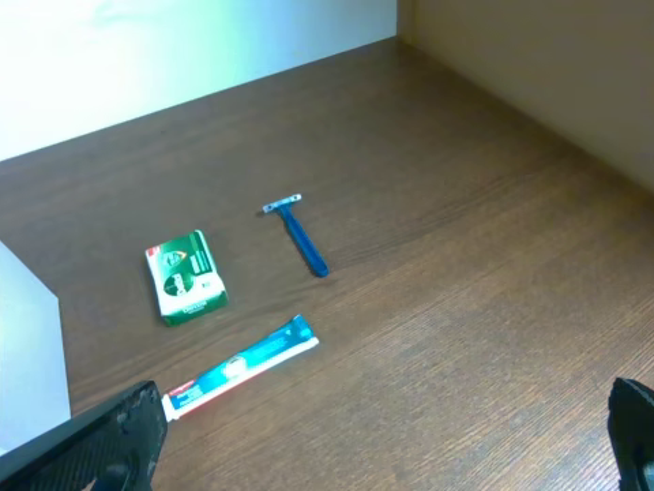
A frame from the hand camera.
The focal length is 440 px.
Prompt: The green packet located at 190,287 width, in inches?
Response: approx. 2.2 inches

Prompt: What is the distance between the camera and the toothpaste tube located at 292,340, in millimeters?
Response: approx. 384 millimeters

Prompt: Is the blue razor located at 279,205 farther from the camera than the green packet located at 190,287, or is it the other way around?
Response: the blue razor

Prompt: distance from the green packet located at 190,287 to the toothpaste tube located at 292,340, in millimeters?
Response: approx. 108 millimeters

